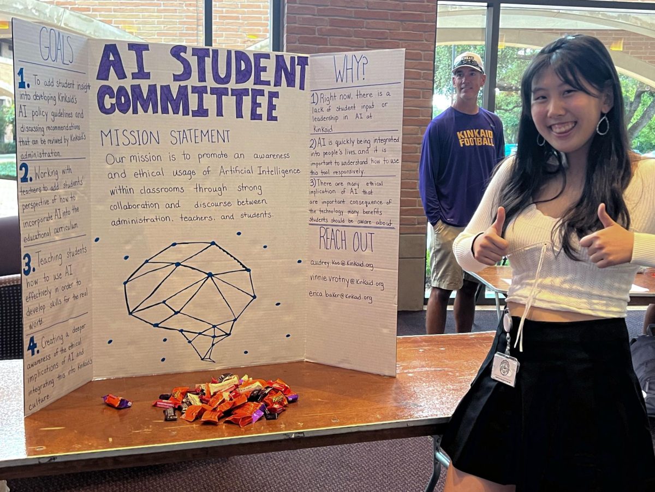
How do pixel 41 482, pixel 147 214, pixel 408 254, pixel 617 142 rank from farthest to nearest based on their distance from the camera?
pixel 408 254
pixel 41 482
pixel 147 214
pixel 617 142

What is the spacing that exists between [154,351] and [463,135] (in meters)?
2.50

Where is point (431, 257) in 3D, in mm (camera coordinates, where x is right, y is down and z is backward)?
(627, 67, -3662)

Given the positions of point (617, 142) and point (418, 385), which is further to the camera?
point (418, 385)

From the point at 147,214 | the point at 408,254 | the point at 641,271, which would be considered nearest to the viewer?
the point at 147,214

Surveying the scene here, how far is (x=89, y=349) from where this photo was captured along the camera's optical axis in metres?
1.57

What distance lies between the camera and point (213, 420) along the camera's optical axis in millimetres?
1366

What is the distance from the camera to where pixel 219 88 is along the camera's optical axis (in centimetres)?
159

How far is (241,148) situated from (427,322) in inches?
90.1

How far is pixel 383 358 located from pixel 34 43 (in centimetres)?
114

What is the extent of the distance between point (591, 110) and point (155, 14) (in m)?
4.08

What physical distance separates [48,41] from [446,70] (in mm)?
4154

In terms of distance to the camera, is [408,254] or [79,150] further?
[408,254]

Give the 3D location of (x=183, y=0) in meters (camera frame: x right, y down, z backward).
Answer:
(-1.09, -1.86, -4.61)

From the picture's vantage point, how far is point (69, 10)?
4.38 metres

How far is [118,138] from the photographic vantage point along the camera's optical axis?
5.01 feet

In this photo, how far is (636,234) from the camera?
1193 mm

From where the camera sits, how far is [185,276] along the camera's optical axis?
5.31ft

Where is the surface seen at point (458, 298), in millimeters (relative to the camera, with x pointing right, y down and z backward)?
(799, 317, -3697)

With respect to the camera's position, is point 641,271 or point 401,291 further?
point 401,291

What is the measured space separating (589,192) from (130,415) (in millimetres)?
1125

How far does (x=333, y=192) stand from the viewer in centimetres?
167

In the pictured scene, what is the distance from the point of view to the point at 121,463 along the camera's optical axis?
1.26 m
